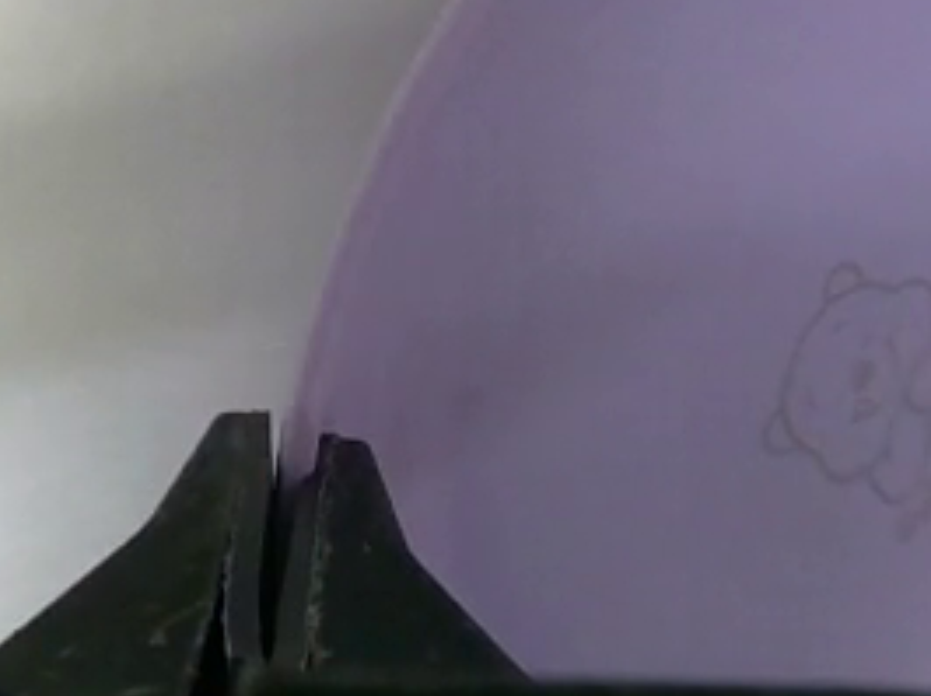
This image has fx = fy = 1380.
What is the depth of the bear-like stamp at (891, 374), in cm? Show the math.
True size ≈ 2.9 cm
Edge pixels: (847, 485), (929, 280)
Size in the image = sqrt((929 - 847)^2 + (485 - 280)^2) = 221 px
Depth = focal length * true size / size in the image = 1380 * 2.9 / 221 = 18.1 cm
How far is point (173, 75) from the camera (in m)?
0.17
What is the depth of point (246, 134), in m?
0.17
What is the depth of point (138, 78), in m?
0.17
